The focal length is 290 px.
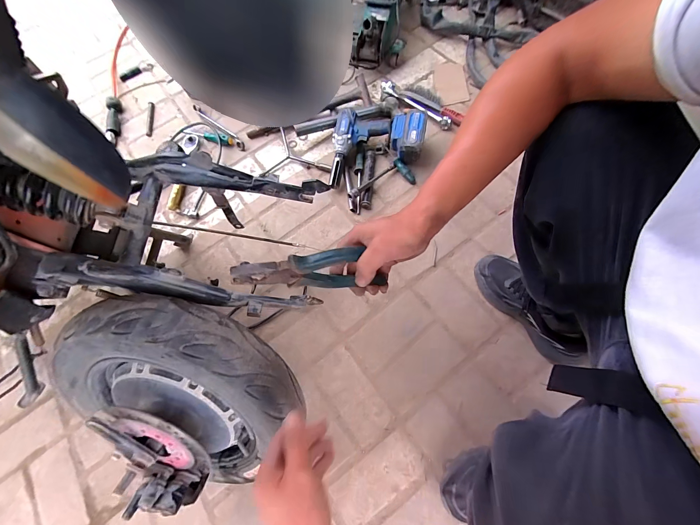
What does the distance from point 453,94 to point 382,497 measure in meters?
1.063

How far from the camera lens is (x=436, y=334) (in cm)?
65.1

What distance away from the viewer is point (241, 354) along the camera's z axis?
37.8 centimetres

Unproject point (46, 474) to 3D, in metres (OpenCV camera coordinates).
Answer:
(-0.633, 0.441, 0.612)

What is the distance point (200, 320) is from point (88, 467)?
1.827 feet

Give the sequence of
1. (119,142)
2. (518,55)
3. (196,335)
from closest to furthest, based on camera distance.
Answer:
(518,55) < (196,335) < (119,142)

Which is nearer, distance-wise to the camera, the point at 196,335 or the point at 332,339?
the point at 196,335

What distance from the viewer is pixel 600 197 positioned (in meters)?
0.327

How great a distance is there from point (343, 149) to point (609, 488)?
0.778 m

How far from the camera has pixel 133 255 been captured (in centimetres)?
42.4

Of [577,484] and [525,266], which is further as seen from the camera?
[525,266]

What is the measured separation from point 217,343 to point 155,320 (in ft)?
0.258

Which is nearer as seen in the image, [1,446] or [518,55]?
[518,55]

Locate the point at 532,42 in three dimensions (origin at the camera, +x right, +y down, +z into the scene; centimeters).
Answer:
(18.6, -22.4, 30.0)

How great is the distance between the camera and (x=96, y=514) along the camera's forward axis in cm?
58.9

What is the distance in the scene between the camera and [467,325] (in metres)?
0.659

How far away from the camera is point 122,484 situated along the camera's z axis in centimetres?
38.1

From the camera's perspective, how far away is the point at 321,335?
66.8 cm

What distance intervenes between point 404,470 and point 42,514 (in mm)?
729

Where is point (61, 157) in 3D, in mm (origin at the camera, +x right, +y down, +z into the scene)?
(-150, -55, 153)

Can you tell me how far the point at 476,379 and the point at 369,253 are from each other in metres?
0.458

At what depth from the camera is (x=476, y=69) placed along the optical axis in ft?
3.074

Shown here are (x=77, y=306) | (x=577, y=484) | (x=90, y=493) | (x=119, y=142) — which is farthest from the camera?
(x=119, y=142)
